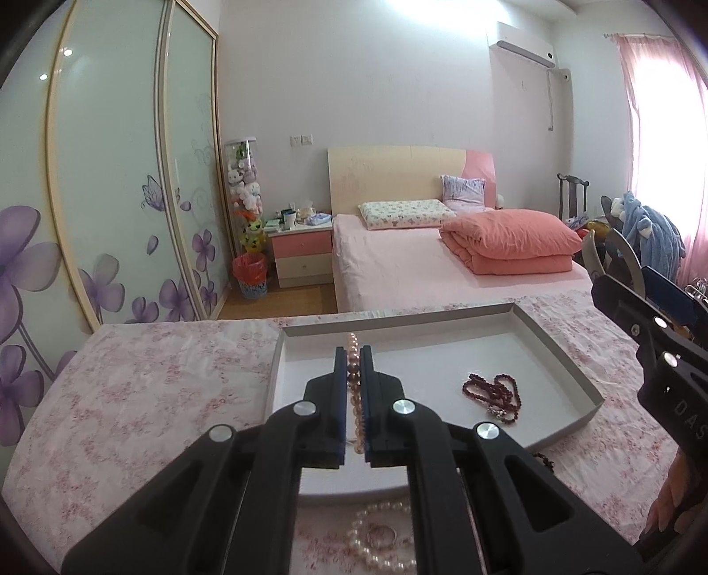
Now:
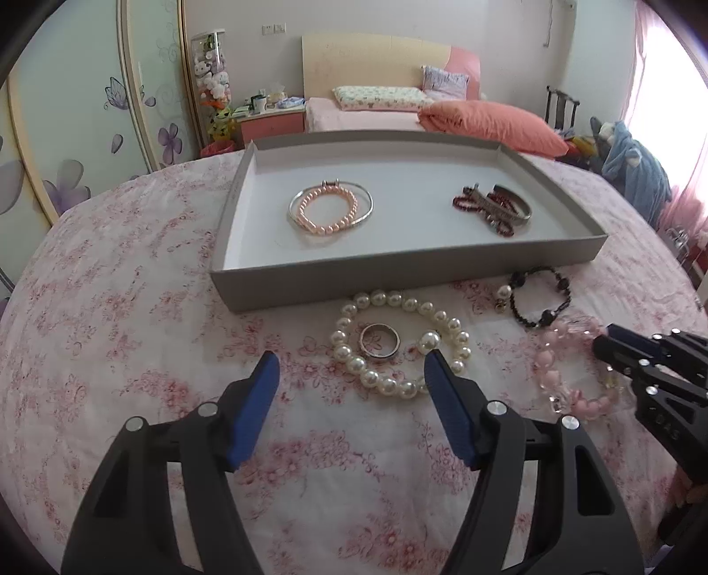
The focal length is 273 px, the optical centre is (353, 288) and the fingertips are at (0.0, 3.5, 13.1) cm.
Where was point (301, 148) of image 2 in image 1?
[328, 336]
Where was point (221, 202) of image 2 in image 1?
[258, 390]
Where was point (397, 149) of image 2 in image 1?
[415, 334]
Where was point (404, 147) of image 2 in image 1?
[421, 332]
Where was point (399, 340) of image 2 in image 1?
[396, 535]
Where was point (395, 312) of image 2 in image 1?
[397, 513]
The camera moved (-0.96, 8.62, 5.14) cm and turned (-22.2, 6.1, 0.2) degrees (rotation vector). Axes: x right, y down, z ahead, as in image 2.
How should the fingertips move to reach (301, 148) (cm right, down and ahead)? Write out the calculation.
In image 1: (328, 336)
Lens distortion: too large to triangulate
Depth by eye ≈ 26.8 cm
Right of the camera ≈ -5.7 cm
Down from the camera ≈ -15.4 cm
From the fingertips = (right, down, depth) - fingertips = (-5.7, -15.4, 26.8) - (0.0, 3.5, 13.1) = (-5.7, -18.9, 13.7) cm
Between the fingers? no
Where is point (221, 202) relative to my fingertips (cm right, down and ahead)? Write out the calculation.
In image 1: (258, 390)
Lens distortion: too large to triangulate
Depth by eye ≈ 22.9 cm
Right of the camera ≈ -12.5 cm
Down from the camera ≈ -8.2 cm
From the fingertips = (right, down, depth) - fingertips = (-12.5, -8.2, 22.9) - (0.0, 3.5, 13.1) = (-12.5, -11.7, 9.8) cm
Between the fingers? no
